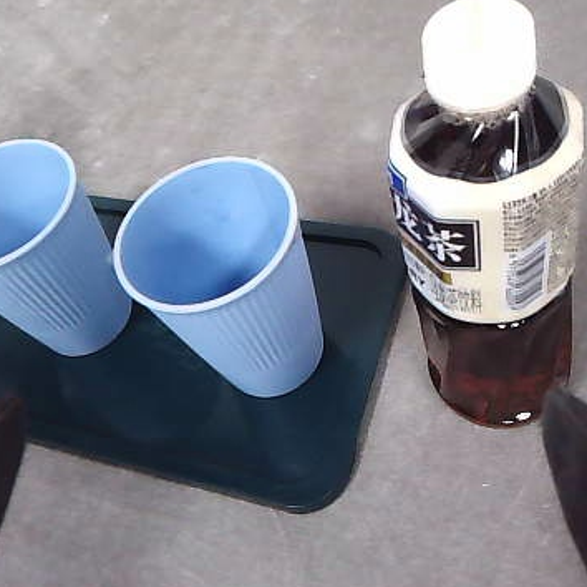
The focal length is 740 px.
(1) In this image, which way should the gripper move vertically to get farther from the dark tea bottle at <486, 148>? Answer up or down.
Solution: down
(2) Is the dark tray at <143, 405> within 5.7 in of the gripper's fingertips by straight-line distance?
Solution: no
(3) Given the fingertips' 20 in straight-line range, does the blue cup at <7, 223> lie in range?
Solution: yes
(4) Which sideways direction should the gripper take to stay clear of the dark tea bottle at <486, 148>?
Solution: left
